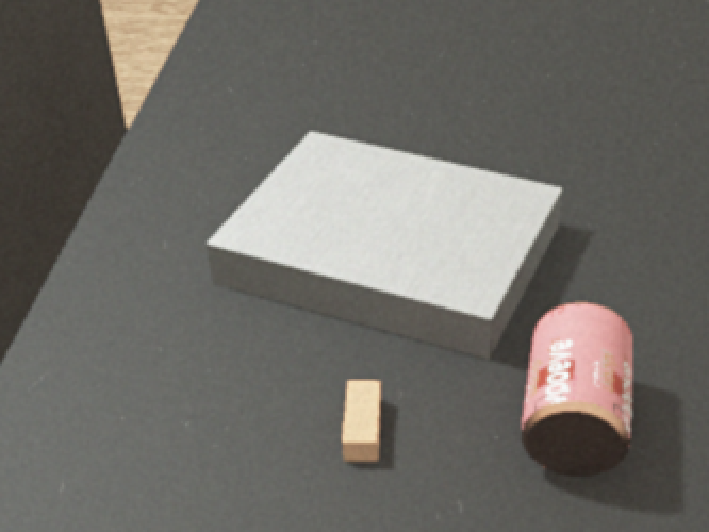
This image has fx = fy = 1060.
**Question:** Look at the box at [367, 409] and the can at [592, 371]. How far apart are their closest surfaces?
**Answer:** 10.1 cm.

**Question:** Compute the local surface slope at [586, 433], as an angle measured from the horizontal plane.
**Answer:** 90 deg.

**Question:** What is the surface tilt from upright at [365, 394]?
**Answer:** 90 deg.

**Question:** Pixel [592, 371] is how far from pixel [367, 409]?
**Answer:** 16.6 cm.

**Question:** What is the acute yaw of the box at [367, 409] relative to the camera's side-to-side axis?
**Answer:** 86 deg.

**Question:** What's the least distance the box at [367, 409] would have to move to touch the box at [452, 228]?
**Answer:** 7.3 cm.

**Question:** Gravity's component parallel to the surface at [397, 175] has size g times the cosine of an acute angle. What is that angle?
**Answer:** 90 deg.

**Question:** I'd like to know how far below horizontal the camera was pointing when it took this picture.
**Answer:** 38 deg.

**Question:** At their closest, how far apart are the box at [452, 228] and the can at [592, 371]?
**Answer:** 3.5 cm.

